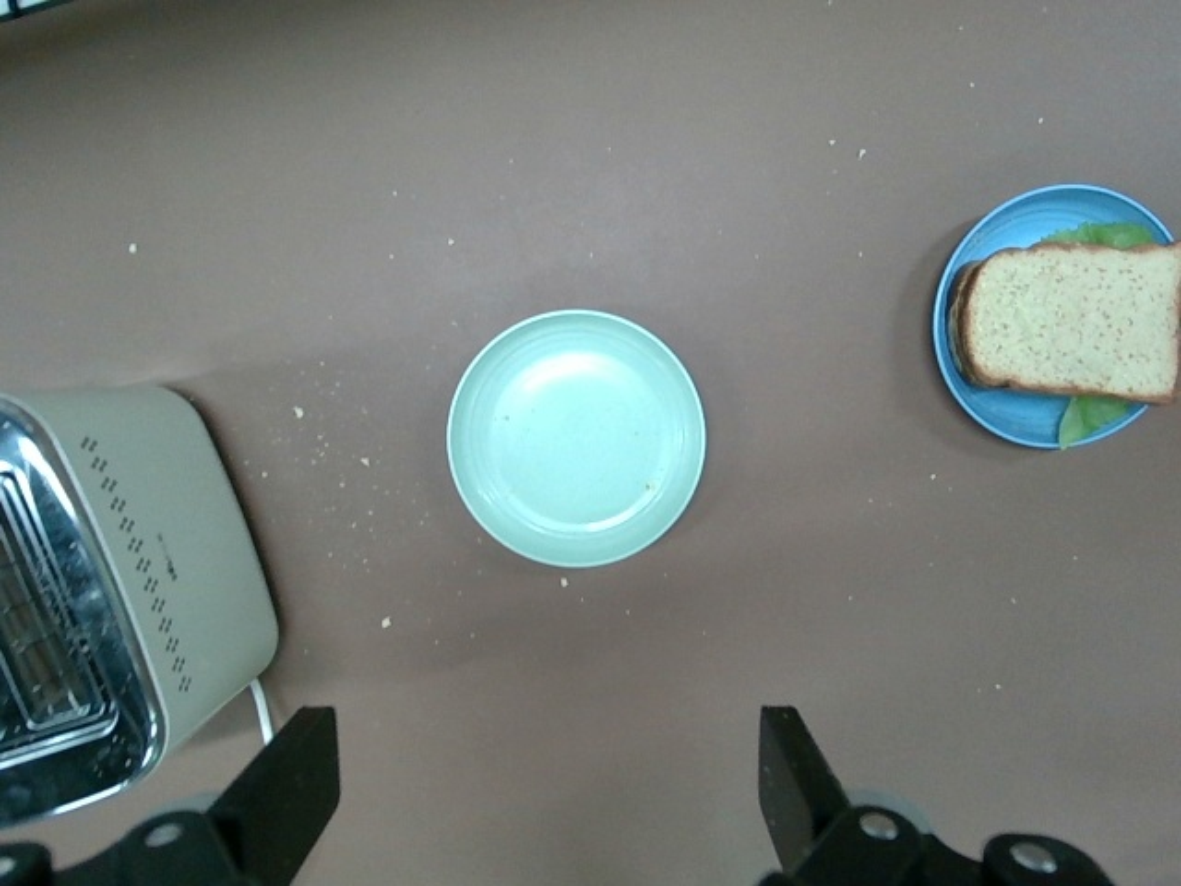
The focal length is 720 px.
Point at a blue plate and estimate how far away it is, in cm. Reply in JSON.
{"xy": [1019, 416], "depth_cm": 56.4}
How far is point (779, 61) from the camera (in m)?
0.541
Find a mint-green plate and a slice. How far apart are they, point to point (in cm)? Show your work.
Mint-green plate: at (576, 425), depth ≈ 56.6 cm
Slice: at (1052, 318), depth ≈ 52.4 cm
Offset across the image ≈ 36.1 cm
Depth offset = 56.6 - 52.4 = 4.2 cm
Distance = sqrt(offset across the image^2 + depth offset^2) = sqrt(36.1^2 + 4.2^2) = 36.3 cm
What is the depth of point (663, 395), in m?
0.554
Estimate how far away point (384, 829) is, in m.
0.609
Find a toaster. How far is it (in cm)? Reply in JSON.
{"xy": [137, 613], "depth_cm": 41.6}
